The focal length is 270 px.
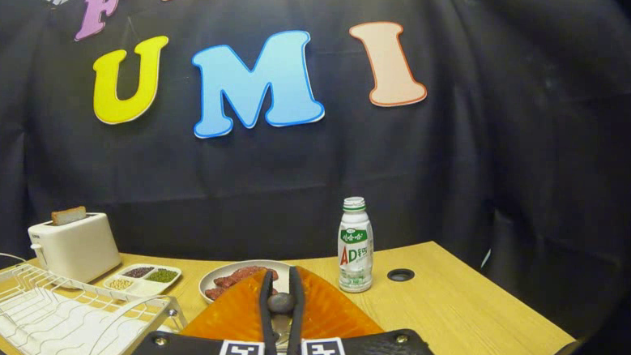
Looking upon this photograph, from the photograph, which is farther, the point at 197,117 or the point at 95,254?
the point at 197,117

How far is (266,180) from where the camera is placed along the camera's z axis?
63.8 cm

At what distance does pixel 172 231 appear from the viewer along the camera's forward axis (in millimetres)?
642

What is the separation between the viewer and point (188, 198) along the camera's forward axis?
63.7cm

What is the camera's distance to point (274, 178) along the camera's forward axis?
2.095ft

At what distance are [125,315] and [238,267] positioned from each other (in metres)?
0.278

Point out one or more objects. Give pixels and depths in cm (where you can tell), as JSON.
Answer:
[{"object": "spoon", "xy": [280, 302], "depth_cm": 10.2}, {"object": "small white drink bottle", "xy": [356, 245], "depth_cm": 40.7}, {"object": "white wire dish rack", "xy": [55, 321]}, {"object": "table", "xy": [468, 317], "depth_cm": 28.0}, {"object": "orange plate", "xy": [334, 312], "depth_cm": 9.4}]

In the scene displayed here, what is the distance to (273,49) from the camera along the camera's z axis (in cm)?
61.3

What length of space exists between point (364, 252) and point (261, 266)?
246 mm

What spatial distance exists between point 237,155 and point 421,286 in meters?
0.527

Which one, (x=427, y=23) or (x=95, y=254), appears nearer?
(x=95, y=254)

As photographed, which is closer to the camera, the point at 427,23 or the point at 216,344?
the point at 216,344

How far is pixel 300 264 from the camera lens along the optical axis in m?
0.578

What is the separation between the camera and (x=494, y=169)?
25.36 inches

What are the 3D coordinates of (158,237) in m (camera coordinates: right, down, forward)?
(-0.439, 0.205, 0.642)

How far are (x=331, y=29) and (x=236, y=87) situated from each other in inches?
12.46

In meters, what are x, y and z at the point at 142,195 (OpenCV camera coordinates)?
(-0.480, 0.065, 0.632)

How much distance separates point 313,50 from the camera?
0.615 m
